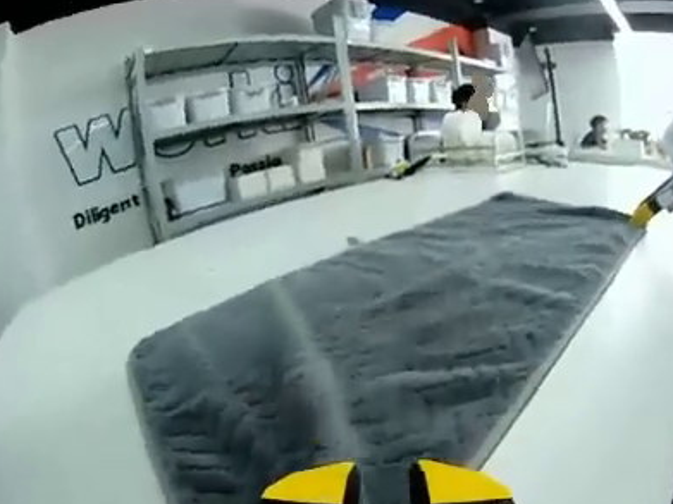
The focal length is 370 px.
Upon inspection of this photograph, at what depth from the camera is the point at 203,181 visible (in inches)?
95.03

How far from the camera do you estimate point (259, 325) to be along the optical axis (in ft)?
1.084

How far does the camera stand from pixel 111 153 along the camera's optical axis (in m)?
2.232

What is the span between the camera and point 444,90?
348.4cm

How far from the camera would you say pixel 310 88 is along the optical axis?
3.149 meters

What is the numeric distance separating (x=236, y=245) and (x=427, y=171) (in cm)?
119.1

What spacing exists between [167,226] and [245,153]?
3.614 feet

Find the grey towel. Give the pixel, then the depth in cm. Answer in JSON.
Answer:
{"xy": [393, 341], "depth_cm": 26.4}

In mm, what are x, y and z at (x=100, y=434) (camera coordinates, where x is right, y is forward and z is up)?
(-185, 209, -127)

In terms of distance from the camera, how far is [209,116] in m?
2.285

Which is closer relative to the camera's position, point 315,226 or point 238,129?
point 315,226

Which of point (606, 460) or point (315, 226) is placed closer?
point (606, 460)

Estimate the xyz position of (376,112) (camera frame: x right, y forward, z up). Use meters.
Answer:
(0.377, 3.627, 1.473)

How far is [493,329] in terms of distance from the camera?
251 mm

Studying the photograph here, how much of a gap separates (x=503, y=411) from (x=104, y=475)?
25.2cm

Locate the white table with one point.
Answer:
(49,461)

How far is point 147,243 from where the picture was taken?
247.8cm

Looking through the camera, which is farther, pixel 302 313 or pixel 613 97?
pixel 613 97

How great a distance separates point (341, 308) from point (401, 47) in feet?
11.131
